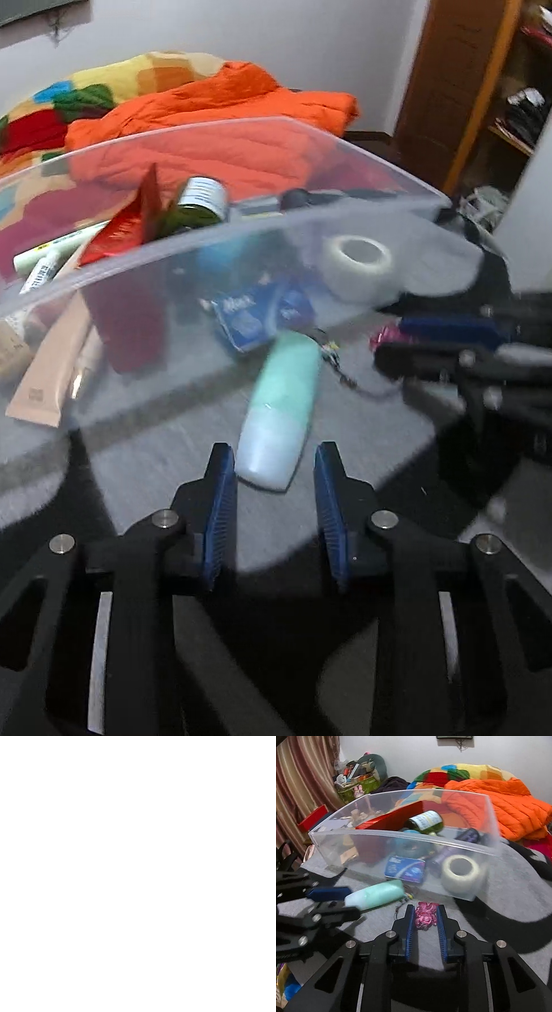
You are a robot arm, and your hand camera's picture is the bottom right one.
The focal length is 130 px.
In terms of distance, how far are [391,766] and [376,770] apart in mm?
218

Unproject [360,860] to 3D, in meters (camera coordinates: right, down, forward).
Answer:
(-0.066, -0.017, 0.153)

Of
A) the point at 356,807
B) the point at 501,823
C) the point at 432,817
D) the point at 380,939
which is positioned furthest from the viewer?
the point at 501,823

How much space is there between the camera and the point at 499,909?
0.117 meters

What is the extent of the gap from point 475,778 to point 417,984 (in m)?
0.880

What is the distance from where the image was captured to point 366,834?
0.109 metres

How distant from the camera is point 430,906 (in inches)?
4.93

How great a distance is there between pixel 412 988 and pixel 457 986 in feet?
0.126

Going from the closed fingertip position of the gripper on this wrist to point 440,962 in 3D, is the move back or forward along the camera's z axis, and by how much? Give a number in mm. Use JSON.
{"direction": "back", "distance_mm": 35}

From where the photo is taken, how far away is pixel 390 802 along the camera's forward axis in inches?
9.47

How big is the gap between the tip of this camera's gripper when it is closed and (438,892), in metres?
0.028

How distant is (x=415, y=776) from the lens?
138.5 cm

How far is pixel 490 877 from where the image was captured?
14.5 centimetres

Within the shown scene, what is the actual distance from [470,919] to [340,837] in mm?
167

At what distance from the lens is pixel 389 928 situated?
12.2 centimetres

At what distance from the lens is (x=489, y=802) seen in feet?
0.441

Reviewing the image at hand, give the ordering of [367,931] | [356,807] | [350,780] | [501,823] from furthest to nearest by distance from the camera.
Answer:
[350,780], [501,823], [356,807], [367,931]

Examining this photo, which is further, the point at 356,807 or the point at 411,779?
the point at 411,779

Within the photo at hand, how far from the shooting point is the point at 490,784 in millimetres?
368

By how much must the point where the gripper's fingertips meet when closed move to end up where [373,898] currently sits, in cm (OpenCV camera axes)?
(-5.4, -1.3, 0.7)

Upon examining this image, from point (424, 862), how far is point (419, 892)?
0.047 m

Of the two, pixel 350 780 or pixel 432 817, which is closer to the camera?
pixel 432 817

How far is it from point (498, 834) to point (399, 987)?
15.1cm

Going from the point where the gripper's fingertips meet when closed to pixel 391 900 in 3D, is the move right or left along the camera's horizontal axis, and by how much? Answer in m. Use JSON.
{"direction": "left", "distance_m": 0.035}

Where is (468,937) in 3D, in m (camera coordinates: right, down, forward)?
(0.033, 0.039, 0.068)

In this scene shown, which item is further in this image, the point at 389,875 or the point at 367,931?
the point at 389,875

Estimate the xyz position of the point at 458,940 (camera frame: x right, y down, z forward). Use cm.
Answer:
(2.6, 3.9, 6.8)
